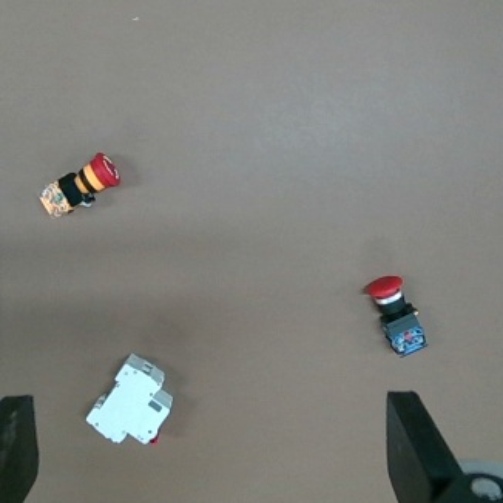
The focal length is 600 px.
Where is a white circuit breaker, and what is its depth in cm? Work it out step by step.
Pixel: (135, 408)
Edges: (113, 440), (160, 369)
Size in pixels = √((160 - 113)² + (440 - 369)²) = 85 px
True size ≈ 8.3 cm
Distance from the camera = focal length · true size / size in pixels = 600 · 8.3 / 85 = 58.6 cm
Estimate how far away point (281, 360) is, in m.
0.644
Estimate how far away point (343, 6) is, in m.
0.630
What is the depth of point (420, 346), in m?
0.619
